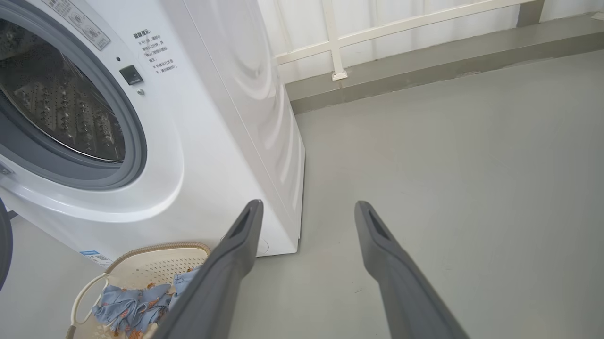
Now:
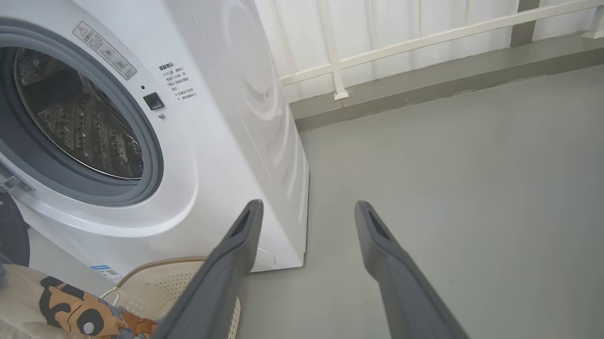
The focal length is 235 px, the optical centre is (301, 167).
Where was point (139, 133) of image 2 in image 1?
[118, 112]
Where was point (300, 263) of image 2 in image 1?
[294, 250]
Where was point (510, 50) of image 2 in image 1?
[516, 30]
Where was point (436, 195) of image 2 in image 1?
[435, 181]
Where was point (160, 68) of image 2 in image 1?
[135, 35]
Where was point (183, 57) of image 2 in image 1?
[162, 25]
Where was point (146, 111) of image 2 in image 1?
[124, 87]
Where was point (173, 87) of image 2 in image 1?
[151, 58]
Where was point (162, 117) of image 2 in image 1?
[141, 92]
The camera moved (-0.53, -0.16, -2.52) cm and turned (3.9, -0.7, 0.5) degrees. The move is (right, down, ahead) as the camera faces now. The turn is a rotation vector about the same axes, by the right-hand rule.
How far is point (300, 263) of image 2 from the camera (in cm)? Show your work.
Same point in image 1: (294, 250)
Lens distortion: small
With the camera's turn undone = (294, 250) rotated by (-3.9, 0.7, -0.5) degrees = (298, 268)
Shift in y = 268 − 263 = 5 px, too small to triangulate
Estimated depth ≈ 52.8 cm
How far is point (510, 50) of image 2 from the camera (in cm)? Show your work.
Same point in image 1: (516, 30)
Lens distortion: too large to triangulate
Estimated depth ≈ 99.1 cm
